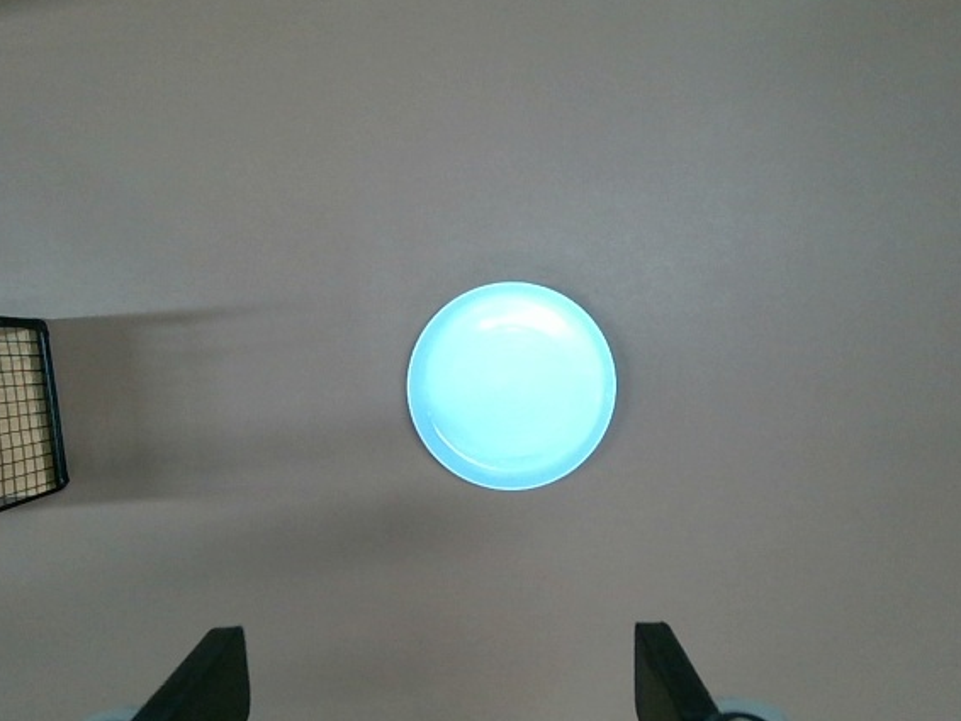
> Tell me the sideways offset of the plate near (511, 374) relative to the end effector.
right: 0.040 meters
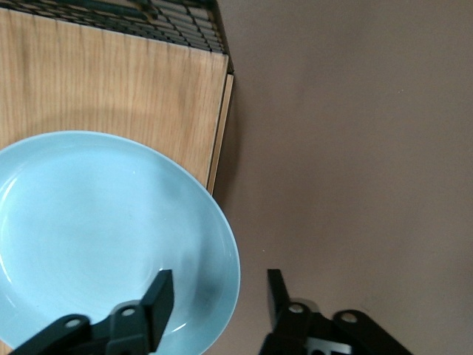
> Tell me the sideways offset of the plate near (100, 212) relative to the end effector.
left: 0.080 meters
